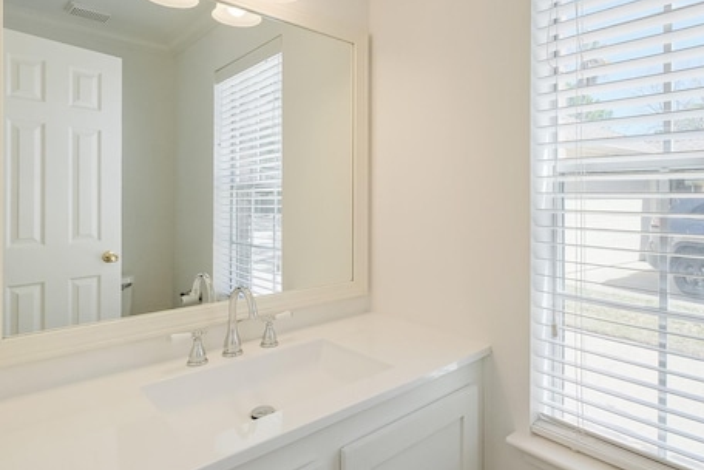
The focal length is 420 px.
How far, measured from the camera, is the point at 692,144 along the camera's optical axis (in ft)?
2.75

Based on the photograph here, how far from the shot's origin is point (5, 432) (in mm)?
989

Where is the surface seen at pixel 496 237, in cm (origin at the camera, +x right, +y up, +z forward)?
(45, -1, 125)

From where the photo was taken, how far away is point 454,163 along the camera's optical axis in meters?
1.36

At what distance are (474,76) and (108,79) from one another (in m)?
1.03

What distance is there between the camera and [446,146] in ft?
4.51

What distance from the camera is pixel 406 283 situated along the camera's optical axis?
1.58 metres

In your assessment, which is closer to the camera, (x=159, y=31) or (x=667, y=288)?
(x=667, y=288)

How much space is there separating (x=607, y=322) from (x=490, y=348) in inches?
14.5

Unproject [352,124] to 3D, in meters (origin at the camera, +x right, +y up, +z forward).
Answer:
(0.01, 0.44, 1.64)

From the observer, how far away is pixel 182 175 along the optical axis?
4.28ft

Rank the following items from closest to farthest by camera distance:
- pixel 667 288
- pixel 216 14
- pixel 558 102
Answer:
1. pixel 667 288
2. pixel 558 102
3. pixel 216 14

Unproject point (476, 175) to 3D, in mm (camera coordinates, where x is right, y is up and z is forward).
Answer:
(399, 189, 1287)

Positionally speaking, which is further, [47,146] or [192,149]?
[192,149]

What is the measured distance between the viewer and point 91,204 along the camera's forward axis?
117 cm

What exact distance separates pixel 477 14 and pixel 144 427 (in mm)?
1373

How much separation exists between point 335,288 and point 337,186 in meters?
0.38

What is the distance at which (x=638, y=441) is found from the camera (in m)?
1.00

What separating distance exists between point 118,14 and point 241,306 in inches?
34.9

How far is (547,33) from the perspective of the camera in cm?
108

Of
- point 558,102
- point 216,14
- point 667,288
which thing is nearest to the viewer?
point 667,288

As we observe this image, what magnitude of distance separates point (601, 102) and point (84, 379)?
58.1 inches
